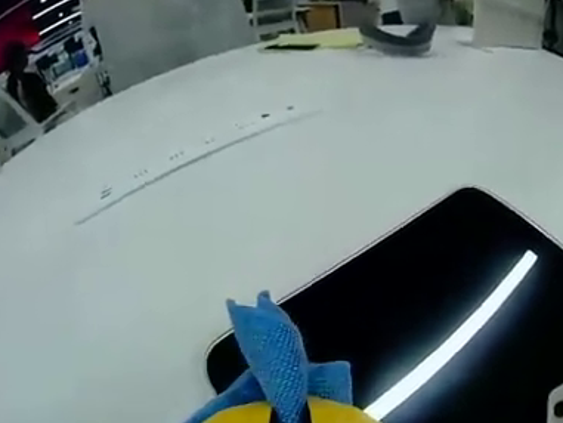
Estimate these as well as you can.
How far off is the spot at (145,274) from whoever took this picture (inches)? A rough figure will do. About 8 inches from the camera.
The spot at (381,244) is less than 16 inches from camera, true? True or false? True
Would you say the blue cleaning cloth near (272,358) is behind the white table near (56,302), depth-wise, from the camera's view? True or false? False
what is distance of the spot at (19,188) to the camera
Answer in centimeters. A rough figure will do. That's 41 centimeters.
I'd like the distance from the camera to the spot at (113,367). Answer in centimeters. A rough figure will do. The depth is 14 centimeters.
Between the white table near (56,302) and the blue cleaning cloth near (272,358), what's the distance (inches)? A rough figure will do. 8 inches or so.
